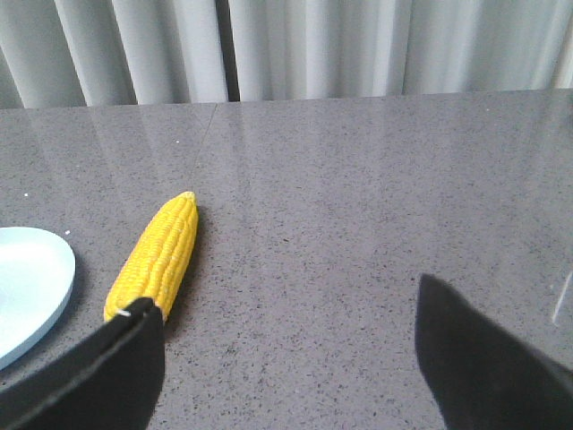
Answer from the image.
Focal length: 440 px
Estimate the straight-line distance from the gripper tips to the corn. A rough figure will do. Don't use digits. Two hundred fifty-three millimetres.
How far laterally do the gripper fingers have to travel to be aligned with the plate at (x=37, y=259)? A rough figure will do. Don't use digits. Left: two hundred thirty-eight millimetres.
In gripper-forward terms, how far away is the plate from the tips? A rough figure will do. Don't use digits. Two hundred seventy-five millimetres.
